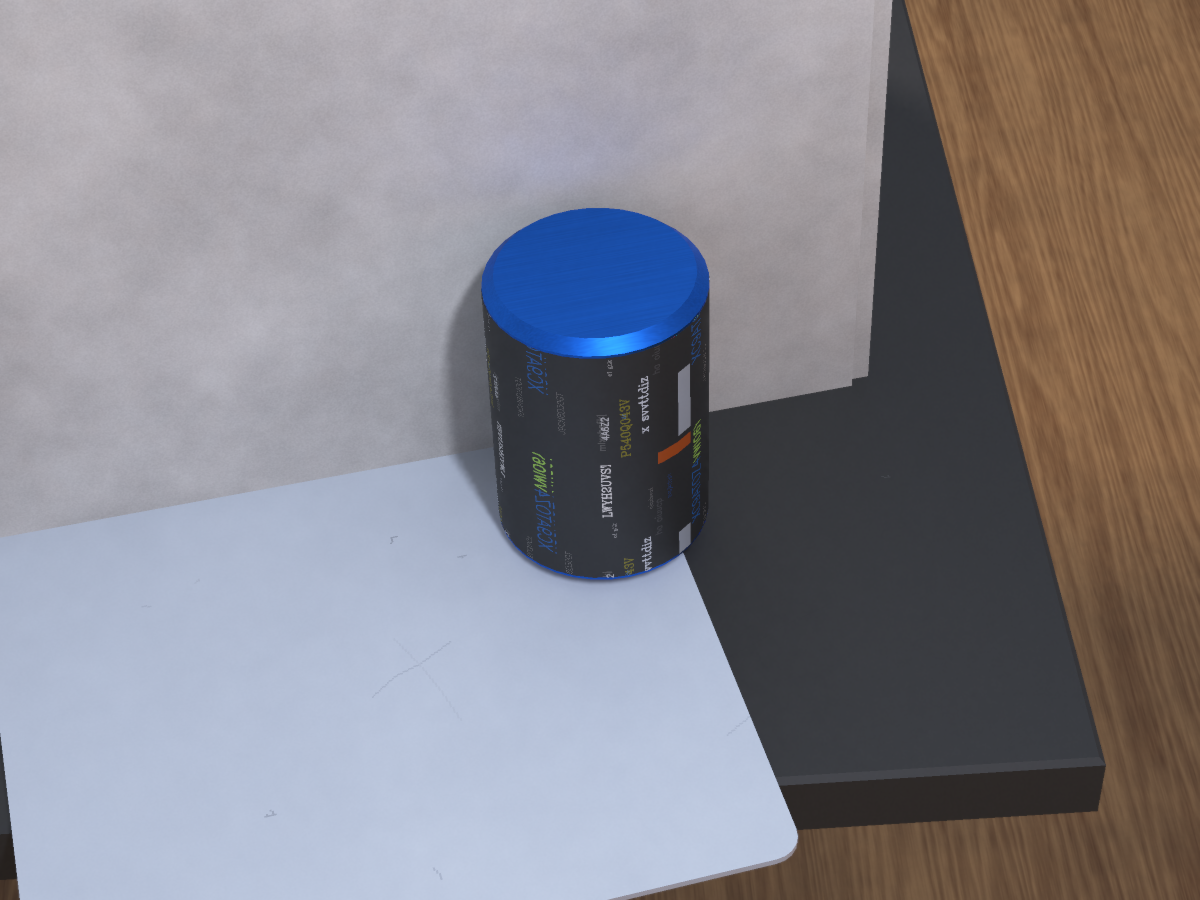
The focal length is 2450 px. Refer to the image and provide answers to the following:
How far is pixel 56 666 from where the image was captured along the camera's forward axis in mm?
821

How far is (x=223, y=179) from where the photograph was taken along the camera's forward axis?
2.574 feet

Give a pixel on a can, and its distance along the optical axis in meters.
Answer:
(599, 391), 0.777 meters

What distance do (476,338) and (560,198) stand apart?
0.209ft

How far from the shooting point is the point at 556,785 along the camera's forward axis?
0.779 m

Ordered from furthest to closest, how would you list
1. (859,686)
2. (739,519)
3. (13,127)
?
1. (739,519)
2. (859,686)
3. (13,127)

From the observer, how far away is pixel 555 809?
0.772 metres

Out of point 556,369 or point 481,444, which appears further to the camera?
point 481,444

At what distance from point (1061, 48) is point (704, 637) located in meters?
1.834

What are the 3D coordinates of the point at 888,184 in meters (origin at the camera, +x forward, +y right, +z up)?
(1.002, 0.118, 0.109)

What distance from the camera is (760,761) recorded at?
0.784 meters

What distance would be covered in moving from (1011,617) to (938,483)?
2.66 inches

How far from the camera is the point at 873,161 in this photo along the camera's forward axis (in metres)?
0.848

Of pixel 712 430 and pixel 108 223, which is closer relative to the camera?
pixel 108 223

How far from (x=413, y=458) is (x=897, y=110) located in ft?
0.939

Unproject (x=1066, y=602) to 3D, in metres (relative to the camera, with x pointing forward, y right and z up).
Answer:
(1.978, 0.377, -0.123)

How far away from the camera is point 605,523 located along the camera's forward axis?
2.686ft

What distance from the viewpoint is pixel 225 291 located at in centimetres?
81.5
